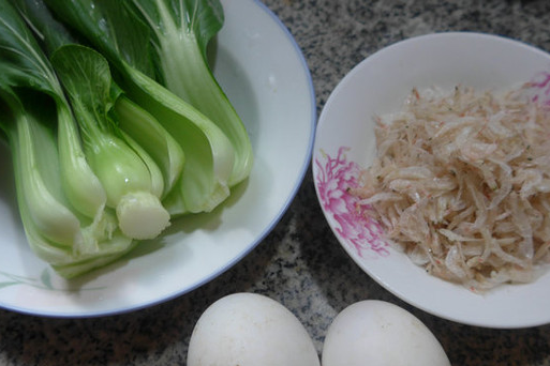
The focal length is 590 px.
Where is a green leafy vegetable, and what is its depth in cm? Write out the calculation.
Pixel: (109, 146)
Endpoints: (67, 45), (152, 238)
Span in the image = √((152 - 67)² + (238 - 45)²) = 211 px
Actual span ≈ 8.6 cm
Depth = focal length · actual span / span in the image = 590 · 8.6 / 211 = 24.0 cm
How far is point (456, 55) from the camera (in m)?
0.285
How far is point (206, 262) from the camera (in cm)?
23.8
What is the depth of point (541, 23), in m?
0.329
